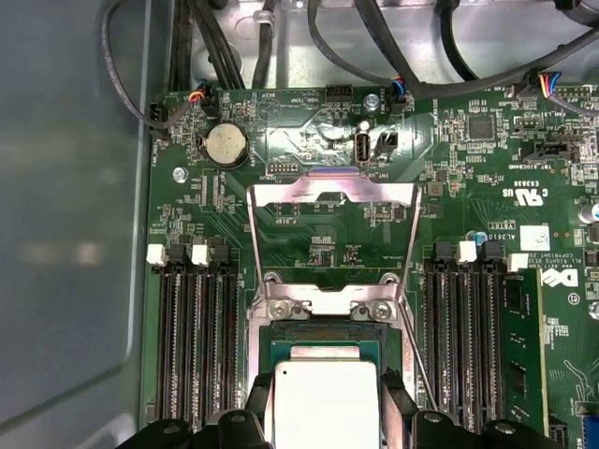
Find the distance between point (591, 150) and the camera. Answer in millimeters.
Looks like 171 millimeters.
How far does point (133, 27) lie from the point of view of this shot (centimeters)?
I'd say 17.2 centimeters.
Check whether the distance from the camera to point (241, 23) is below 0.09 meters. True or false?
false
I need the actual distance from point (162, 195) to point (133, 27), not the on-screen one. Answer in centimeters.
My estimate is 8.0 centimeters.
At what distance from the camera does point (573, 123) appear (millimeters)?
The camera is 173 millimeters from point (573, 123).
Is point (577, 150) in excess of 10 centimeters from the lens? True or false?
true
